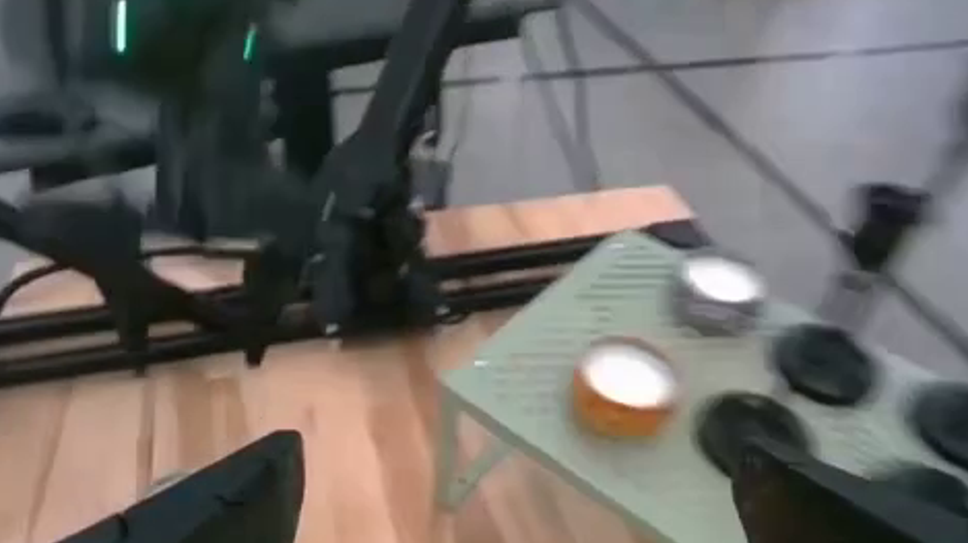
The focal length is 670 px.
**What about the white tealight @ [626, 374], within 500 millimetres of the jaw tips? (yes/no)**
Yes.

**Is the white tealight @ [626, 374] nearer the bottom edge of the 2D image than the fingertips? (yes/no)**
No.

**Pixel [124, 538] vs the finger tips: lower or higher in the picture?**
Lower.

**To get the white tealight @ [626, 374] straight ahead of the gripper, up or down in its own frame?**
Down.

